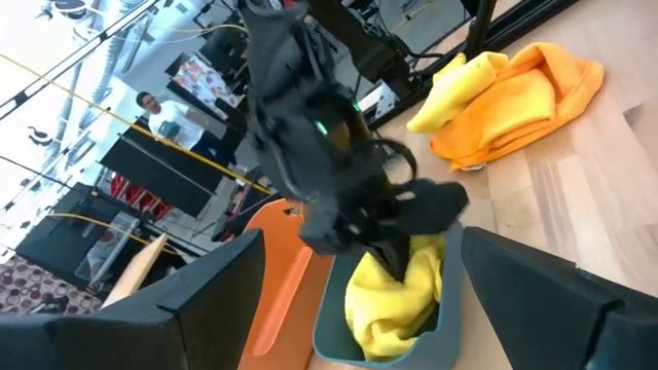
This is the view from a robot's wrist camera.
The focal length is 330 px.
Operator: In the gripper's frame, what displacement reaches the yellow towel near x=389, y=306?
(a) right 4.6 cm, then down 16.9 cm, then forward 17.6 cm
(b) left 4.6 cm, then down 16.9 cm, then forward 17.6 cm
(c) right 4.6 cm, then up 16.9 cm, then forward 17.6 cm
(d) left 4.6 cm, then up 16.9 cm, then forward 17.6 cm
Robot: (a)
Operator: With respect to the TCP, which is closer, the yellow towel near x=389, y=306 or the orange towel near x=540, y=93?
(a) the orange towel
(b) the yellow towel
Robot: (b)
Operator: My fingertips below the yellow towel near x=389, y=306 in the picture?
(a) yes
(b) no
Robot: (b)
